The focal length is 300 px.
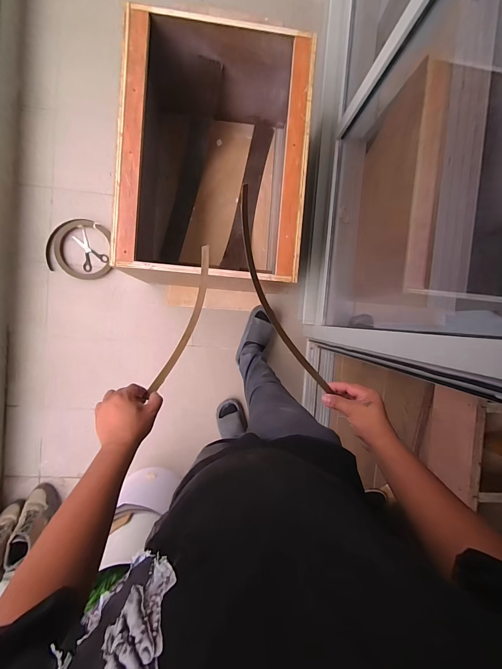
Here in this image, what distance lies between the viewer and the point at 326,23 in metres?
1.162

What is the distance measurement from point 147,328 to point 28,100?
0.927m

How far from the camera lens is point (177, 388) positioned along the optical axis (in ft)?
4.224

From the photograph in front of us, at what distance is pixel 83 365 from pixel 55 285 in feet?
1.141

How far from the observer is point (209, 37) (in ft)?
2.874

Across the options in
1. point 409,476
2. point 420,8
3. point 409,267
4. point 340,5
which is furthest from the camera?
point 340,5

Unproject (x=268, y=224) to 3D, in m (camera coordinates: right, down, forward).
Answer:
(0.075, -0.460, 1.257)

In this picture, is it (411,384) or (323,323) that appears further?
(411,384)

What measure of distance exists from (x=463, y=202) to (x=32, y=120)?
1.426 meters

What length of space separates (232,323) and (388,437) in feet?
2.901

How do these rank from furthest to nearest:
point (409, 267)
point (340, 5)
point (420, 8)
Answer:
point (340, 5) → point (409, 267) → point (420, 8)

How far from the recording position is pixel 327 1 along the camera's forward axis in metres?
1.150

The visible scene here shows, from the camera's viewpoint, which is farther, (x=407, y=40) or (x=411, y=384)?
(x=411, y=384)

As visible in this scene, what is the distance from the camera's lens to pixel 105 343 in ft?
4.221

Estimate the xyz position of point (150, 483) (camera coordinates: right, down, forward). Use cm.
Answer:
(-40.4, 59.9, 121.1)

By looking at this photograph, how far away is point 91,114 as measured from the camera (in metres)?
1.193

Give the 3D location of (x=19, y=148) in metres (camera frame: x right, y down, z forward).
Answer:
(-0.847, -0.679, 1.098)

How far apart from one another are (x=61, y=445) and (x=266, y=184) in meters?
1.406

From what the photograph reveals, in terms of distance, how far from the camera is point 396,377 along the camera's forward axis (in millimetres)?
1260

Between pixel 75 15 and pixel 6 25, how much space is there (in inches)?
9.19

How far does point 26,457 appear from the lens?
1.259 metres

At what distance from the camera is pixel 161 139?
1061mm

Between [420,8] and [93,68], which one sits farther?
[93,68]
